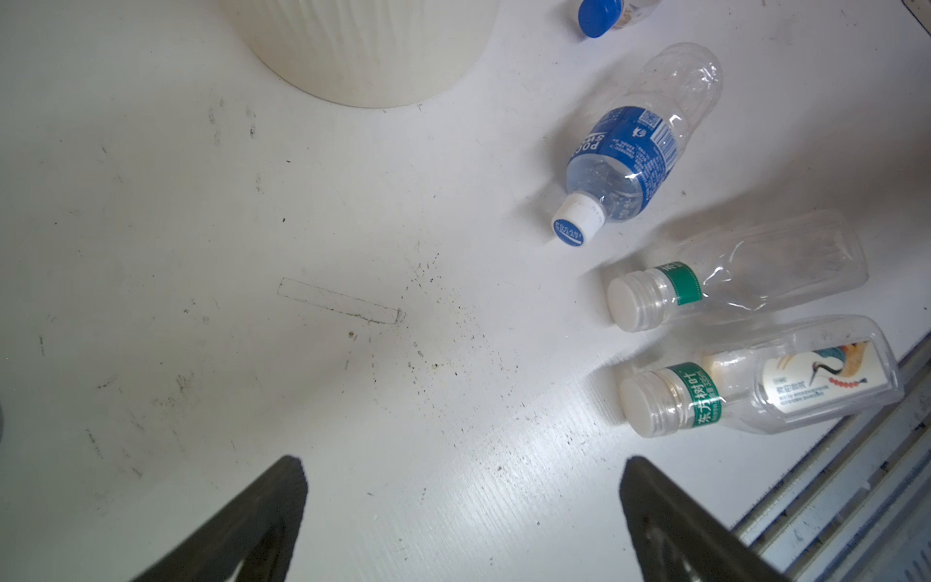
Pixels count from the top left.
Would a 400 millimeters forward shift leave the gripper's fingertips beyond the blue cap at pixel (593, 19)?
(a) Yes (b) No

a

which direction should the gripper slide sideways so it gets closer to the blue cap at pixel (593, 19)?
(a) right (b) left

a

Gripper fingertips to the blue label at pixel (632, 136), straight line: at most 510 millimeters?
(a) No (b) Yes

b

